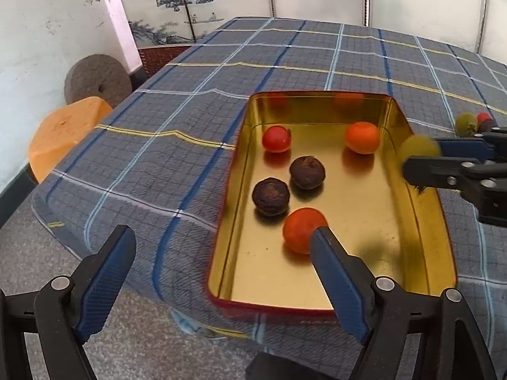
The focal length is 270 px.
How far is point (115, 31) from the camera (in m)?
1.580
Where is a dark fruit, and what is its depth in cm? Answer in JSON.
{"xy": [308, 173], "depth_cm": 24.1}
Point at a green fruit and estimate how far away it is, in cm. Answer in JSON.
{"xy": [419, 145], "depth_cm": 14.6}
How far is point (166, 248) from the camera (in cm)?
22.8
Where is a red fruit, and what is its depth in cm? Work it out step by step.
Position in the image: (276, 138)
Edges: (262, 139), (290, 139)
Apparent size = 290 - 262 = 28 px
Physical size: about 3.1 cm
Distance = focal length * physical size / apparent size = 270 * 3.1 / 28 = 29.9 cm
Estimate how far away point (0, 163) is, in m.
1.101
